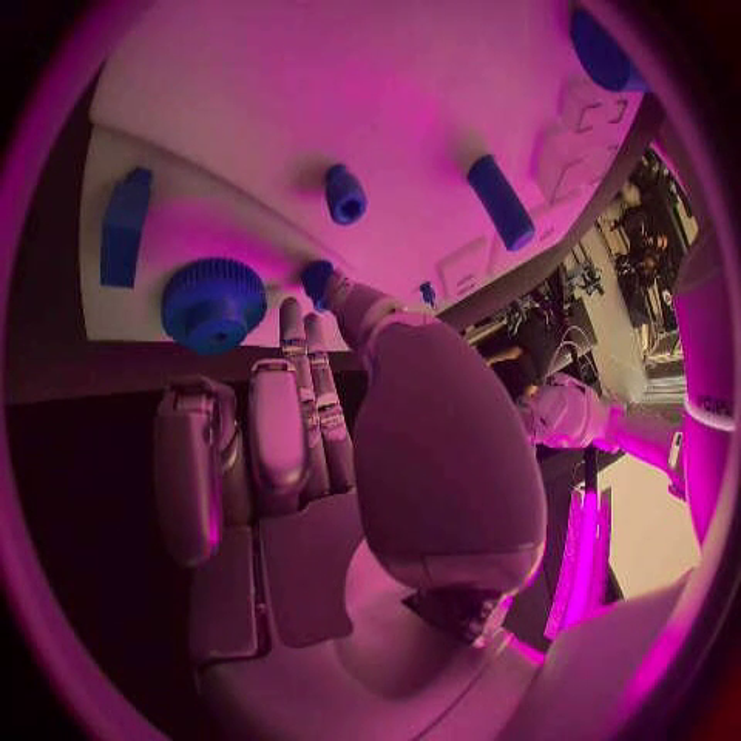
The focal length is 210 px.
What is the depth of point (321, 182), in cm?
6.4
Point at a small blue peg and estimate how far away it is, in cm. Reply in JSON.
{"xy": [346, 192], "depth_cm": 5.7}
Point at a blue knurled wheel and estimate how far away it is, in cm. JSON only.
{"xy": [213, 303], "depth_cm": 8.6}
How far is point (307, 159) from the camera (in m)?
0.054
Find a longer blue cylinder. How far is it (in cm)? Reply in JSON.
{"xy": [500, 203], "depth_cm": 6.9}
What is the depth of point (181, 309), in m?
0.079
